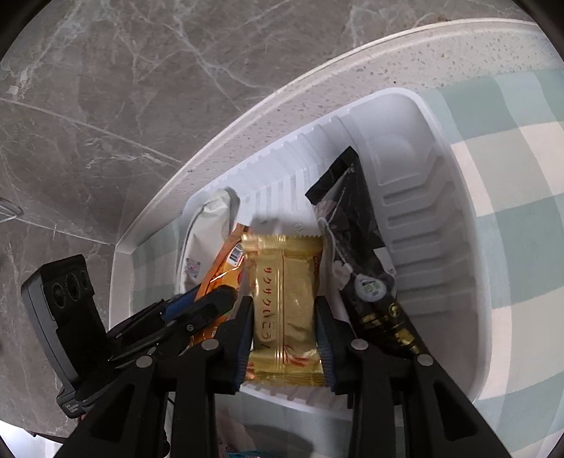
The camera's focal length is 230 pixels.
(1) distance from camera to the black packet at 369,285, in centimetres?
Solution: 9.1 cm
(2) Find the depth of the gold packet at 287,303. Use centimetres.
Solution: 10.9 cm
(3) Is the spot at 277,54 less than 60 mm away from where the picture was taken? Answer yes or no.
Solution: No
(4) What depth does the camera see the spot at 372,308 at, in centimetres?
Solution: 8.7 cm
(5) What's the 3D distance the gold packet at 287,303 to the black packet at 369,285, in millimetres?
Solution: 42 mm
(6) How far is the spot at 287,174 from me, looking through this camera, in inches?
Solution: 7.7 in
